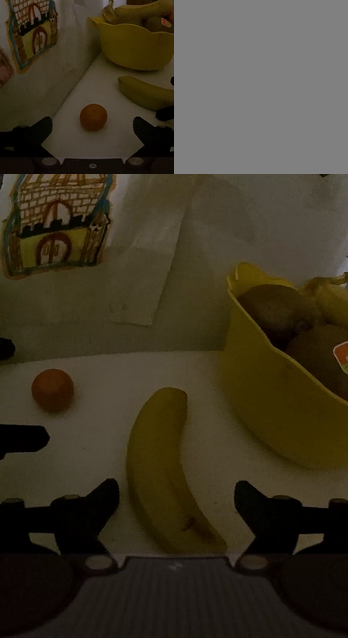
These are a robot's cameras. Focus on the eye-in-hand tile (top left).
### Looking at the small orange at (93, 117), how wide is it (millimetres)?
I'd say 32 mm.

